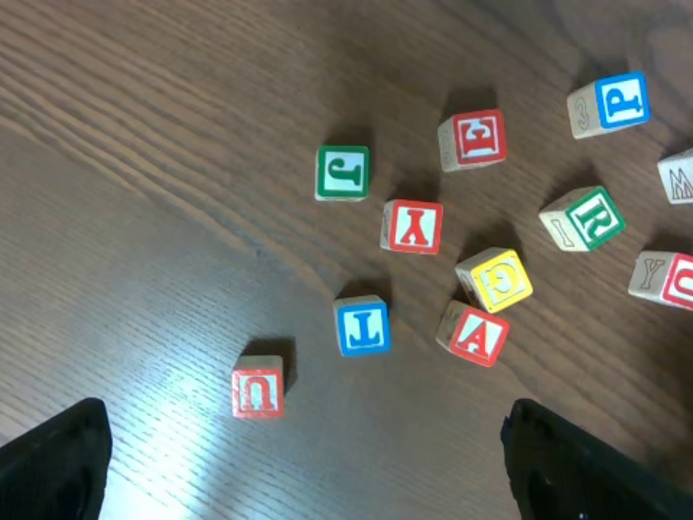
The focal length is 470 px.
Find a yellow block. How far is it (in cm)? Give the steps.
Pixel: (500, 279)
Edge pixels: (478, 293), (525, 270)
Apparent span = √((525 − 478)² + (293 − 270)²) = 52 px
Actual span ≈ 3.1 cm
Distance from the camera = focal length × actual span ÷ apparent span = 470 × 3.1 ÷ 52 = 28.0 cm
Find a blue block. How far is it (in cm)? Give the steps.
Pixel: (622, 98)
Edge pixels: (617, 75), (627, 126)
Apparent span = √((627 − 617)² + (126 − 75)²) = 52 px
Actual span ≈ 3.1 cm
Distance from the camera = focal length × actual span ÷ apparent span = 470 × 3.1 ÷ 52 = 28.0 cm
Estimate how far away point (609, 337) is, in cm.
31.5
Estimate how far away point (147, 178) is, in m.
0.304
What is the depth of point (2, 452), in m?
0.070
